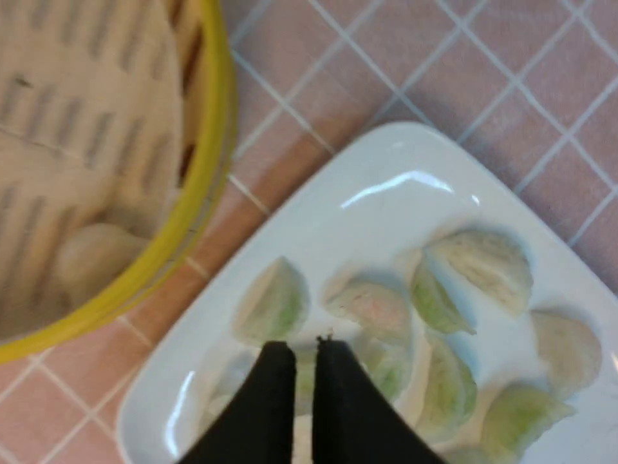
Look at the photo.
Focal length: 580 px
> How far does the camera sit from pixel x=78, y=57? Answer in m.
0.259 meters
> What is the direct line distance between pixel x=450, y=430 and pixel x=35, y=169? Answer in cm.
23.9 centimeters
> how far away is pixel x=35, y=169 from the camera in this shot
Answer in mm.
254 millimeters
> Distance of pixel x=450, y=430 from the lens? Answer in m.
0.304 meters
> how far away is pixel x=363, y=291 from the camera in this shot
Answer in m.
0.303 meters
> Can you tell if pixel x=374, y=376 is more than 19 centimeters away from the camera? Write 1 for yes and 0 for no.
1
